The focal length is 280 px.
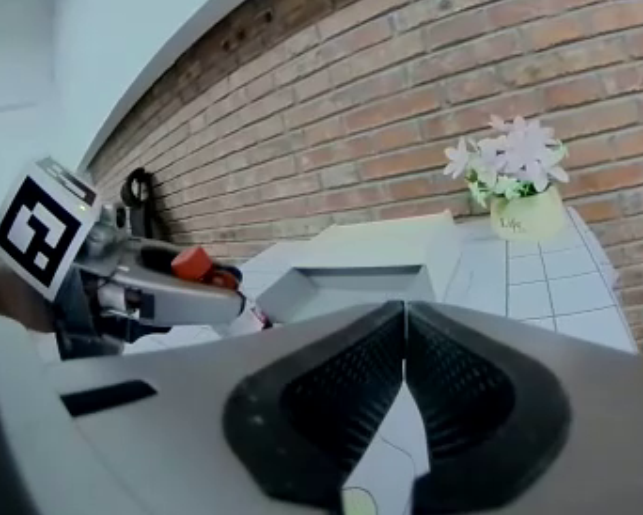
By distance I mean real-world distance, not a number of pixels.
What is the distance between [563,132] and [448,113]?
0.757 ft

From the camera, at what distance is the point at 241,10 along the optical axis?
2.094ft

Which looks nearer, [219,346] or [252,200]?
[219,346]

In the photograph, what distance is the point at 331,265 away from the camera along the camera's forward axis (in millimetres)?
441

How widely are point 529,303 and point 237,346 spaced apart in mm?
323

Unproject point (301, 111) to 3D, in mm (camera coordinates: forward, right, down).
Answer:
(674, -65, -363)

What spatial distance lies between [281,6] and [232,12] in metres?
0.209

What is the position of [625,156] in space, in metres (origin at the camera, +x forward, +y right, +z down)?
(0.306, 0.541, -0.143)

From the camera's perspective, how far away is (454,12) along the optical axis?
0.358 m

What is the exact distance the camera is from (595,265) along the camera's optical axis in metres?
0.260

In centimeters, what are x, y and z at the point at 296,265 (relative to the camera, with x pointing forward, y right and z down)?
(49.3, -4.2, 1.4)

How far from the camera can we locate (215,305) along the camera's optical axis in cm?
22.1

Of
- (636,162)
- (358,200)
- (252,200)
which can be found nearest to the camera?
(636,162)

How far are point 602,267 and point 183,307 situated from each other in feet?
1.428

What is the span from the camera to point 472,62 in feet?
1.279

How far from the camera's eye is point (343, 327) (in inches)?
3.93

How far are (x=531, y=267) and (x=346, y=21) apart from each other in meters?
0.619

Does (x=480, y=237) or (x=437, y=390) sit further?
(x=480, y=237)

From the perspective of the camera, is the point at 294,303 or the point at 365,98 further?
the point at 365,98

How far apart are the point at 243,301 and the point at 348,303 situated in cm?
23.9

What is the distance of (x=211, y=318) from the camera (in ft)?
0.725

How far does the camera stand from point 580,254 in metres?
0.291

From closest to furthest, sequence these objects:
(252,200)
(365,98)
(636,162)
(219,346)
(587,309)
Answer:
(219,346)
(587,309)
(636,162)
(365,98)
(252,200)
